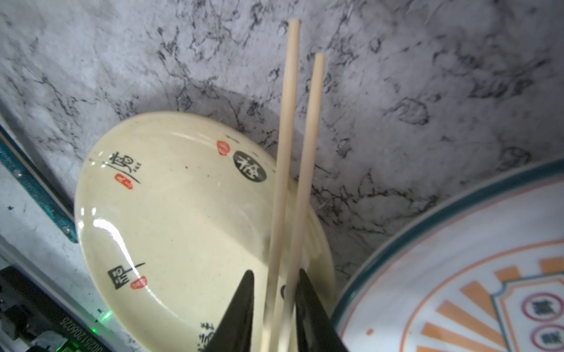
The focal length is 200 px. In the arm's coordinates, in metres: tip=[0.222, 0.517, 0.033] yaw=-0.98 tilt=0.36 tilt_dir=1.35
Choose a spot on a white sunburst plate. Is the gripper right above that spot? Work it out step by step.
White sunburst plate: at (461, 286)
Spot straight below the gripper: (276, 283)
Offset right in the picture ≈ 0.077 m
Offset up in the picture ≈ 0.009 m
Picture right, in the arm's axes = (cos(yaw), sin(yaw)) = (cos(-0.98), sin(-0.98)) = (0.557, -0.830)
Picture up, in the arm's axes = (-sin(yaw), cos(yaw)) = (0.830, 0.557)
Move = offset right × picture right + offset up × picture up = 0.077 × (0.557, -0.830) + 0.009 × (0.830, 0.557) = (0.050, -0.059) m
New position = tip + move = (0.222, 0.517) + (0.050, -0.059) = (0.272, 0.458) m
Distance to move = √(0.050² + (-0.059)²) = 0.077 m
Lined up (within 0.02 m)? 0.077 ≥ 0.02, so no
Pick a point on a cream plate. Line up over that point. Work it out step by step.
Cream plate: at (175, 189)
Spot straight below the gripper: (276, 283)
Offset right in the picture ≈ -0.058 m
Offset up in the picture ≈ 0.037 m
Picture right, in the arm's axes = (cos(yaw), sin(yaw)) = (cos(-0.98), sin(-0.98)) = (0.557, -0.830)
Picture up, in the arm's axes = (-sin(yaw), cos(yaw)) = (0.830, 0.557)
Move = offset right × picture right + offset up × picture up = -0.058 × (0.557, -0.830) + 0.037 × (0.830, 0.557) = (-0.002, 0.069) m
New position = tip + move = (0.222, 0.517) + (-0.002, 0.069) = (0.220, 0.586) m
Distance to move = √((-0.002)² + 0.069²) = 0.069 m
Lined up already (within 0.02 m)? 0.069 ≥ 0.02, so no
